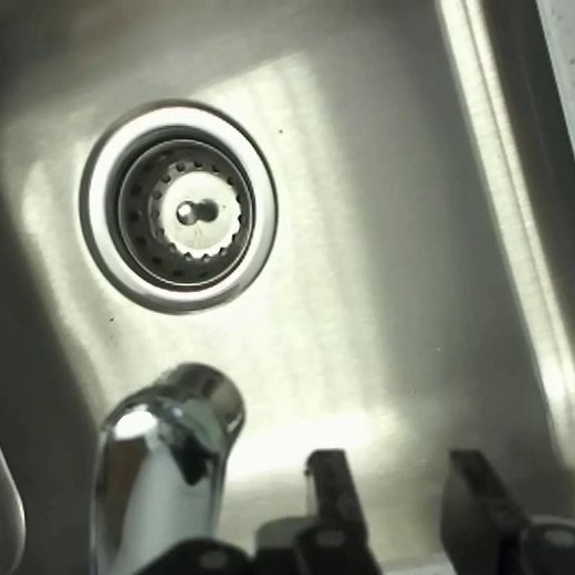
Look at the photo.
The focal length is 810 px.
(1) Please work out how wide the drain seen at (x=178, y=189) is.
Solution: roughly 11.6 cm
(2) Depth of the drain seen at (x=178, y=189) from the viewer?
Solution: Roughly 47.3 cm.
